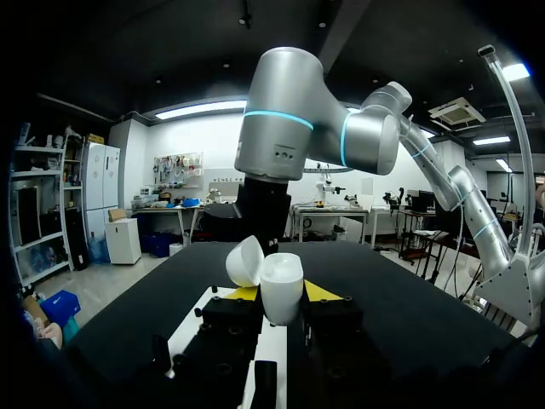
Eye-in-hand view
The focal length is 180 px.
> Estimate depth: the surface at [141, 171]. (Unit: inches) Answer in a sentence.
The camera is separated from the surface at [141, 171] by 108.3 in.
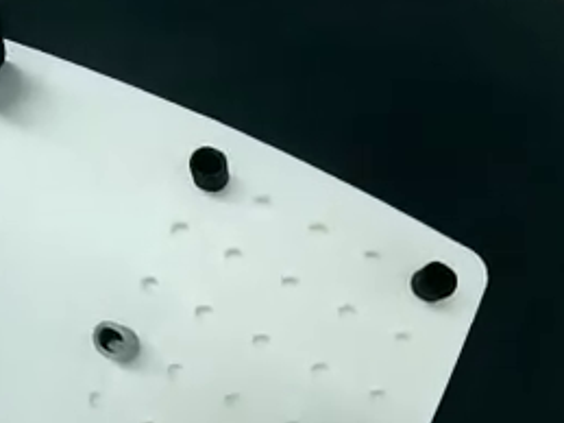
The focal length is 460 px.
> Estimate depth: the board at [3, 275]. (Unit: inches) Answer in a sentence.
The camera is separated from the board at [3, 275] by 5.5 in.
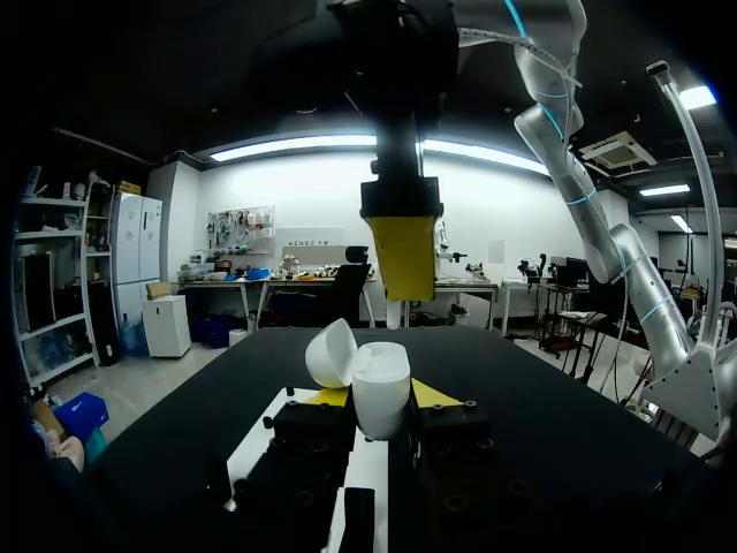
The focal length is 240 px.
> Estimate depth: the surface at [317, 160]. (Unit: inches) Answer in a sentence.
The camera is separated from the surface at [317, 160] by 114.7 in.
